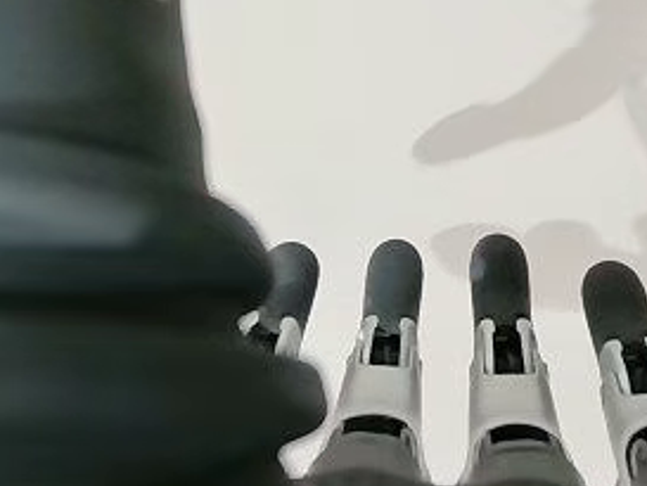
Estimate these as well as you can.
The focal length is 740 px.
Q: How far back from the lens is pixel (259, 32)?
A: 193 millimeters.
Q: For this image, determine the depth of pixel (622, 107).
A: 363 millimeters.
Q: From where this photo was taken, how far away is pixel (240, 50)?
A: 189 millimeters.
Q: distance from camera to pixel (212, 8)?
A: 183 millimeters.
Q: I'd like the distance from the camera to pixel (598, 105).
A: 344 millimeters.
Q: What's the distance to pixel (551, 86) from the camera position?
A: 310 millimeters.
Q: Along the viewing direction, how far away is pixel (548, 100)?
A: 309 millimeters.
